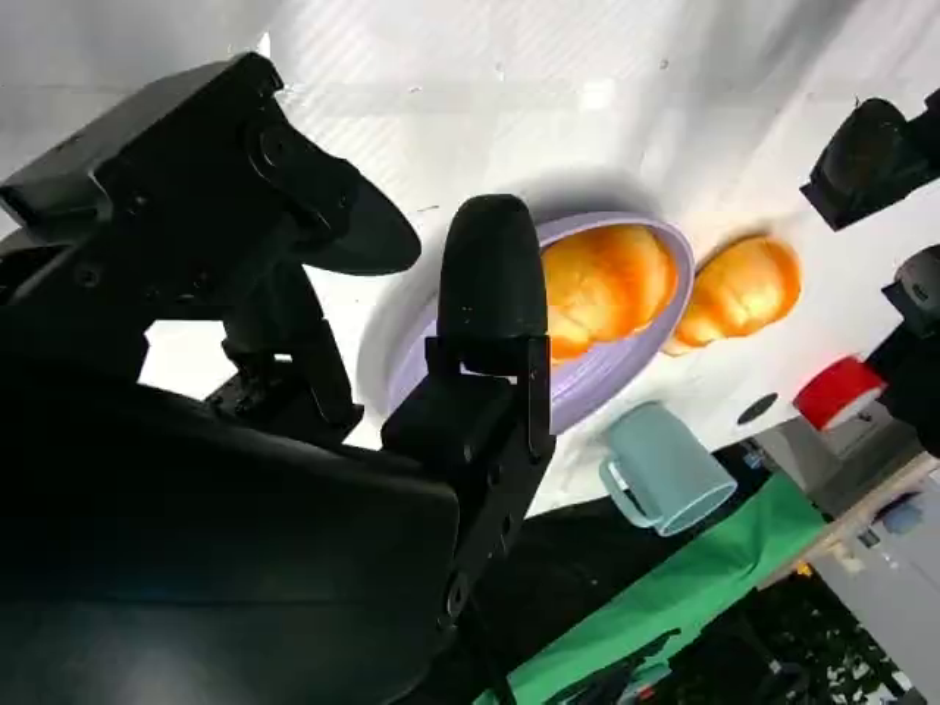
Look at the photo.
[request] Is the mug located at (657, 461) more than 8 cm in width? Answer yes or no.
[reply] Yes.
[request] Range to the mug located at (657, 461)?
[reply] ~0.470 m.
